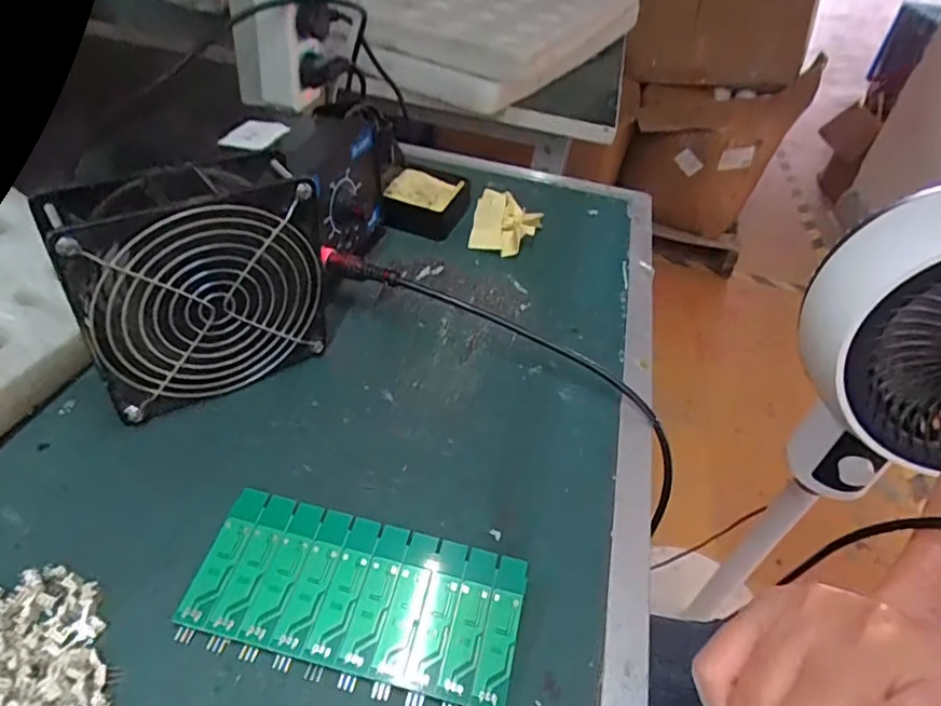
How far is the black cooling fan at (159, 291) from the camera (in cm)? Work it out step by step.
Endpoints: (58, 277), (317, 188)
Actual size ≈ 14.5 cm
Size in the image = sqrt((317 - 58)^2 + (277 - 188)^2) = 274 px
Focal length ≈ 600 px
Depth = focal length * actual size / size in the image = 600 * 14.5 / 274 = 31.8 cm
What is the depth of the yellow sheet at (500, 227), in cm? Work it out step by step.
Endpoints: (474, 210), (540, 227)
Actual size ≈ 5.7 cm
Size in the image = sqrt((540 - 474)^2 + (227 - 210)^2) = 68 px
Depth = focal length * actual size / size in the image = 600 * 5.7 / 68 = 50.3 cm
